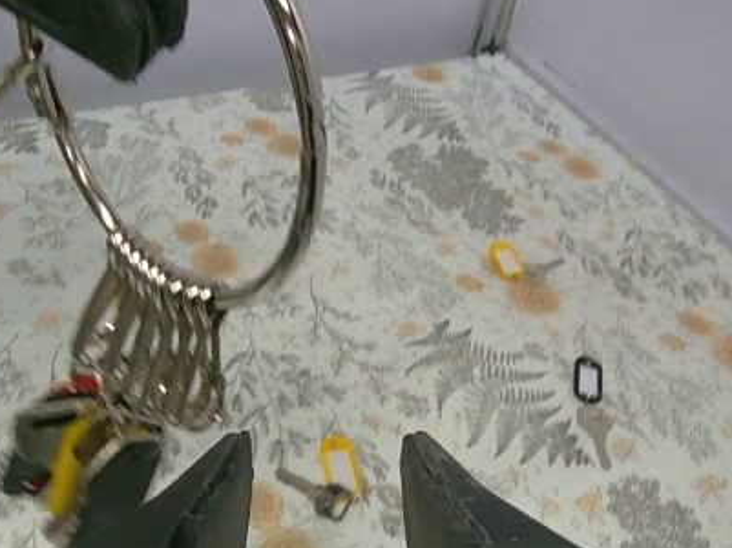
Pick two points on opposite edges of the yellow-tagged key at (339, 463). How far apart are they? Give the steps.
Real size ≈ 3.7 cm
Endpoints: (332, 434), (345, 486)
Size in pixels = √((345 - 332)² + (486 - 434)²) = 54 px
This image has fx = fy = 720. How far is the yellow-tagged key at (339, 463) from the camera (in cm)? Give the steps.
Distance from the camera = focal length × real size / size in pixels = 720 × 3.7 / 54 = 49.3 cm
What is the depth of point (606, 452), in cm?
50.2
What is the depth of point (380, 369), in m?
0.525
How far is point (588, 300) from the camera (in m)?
0.604
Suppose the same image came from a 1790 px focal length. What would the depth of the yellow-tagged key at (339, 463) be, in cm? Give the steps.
Distance from the camera = focal length × real size / size in pixels = 1790 × 3.7 / 54 = 122.6 cm
